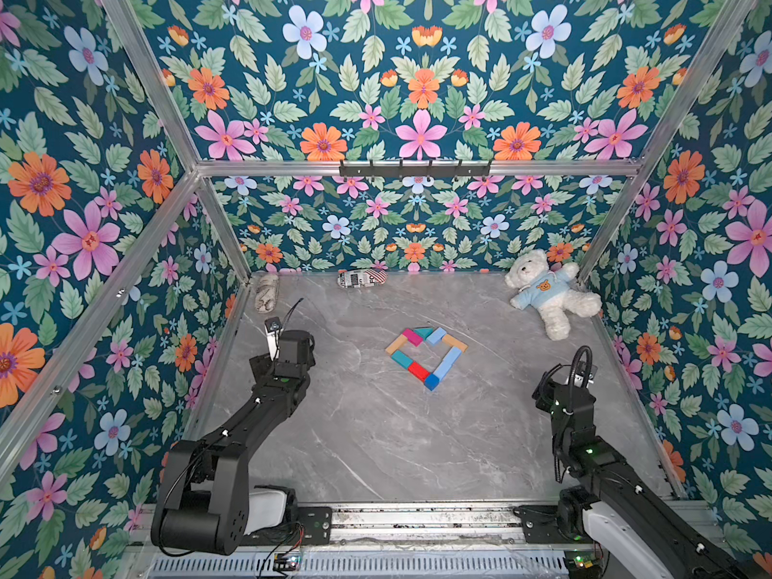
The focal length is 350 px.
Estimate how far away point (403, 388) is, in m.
0.96
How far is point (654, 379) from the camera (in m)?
0.94
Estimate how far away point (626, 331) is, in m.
1.04
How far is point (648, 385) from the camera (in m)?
0.96
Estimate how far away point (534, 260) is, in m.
1.12
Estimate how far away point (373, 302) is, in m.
1.16
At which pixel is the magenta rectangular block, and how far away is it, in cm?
(413, 337), 105.0 cm
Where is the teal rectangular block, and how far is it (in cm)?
(399, 356), 101.7 cm
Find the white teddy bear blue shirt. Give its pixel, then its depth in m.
(543, 286), 1.077 m
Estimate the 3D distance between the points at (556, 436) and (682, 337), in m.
0.45
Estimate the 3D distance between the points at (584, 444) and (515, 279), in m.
0.61
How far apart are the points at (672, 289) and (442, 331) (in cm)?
59.0
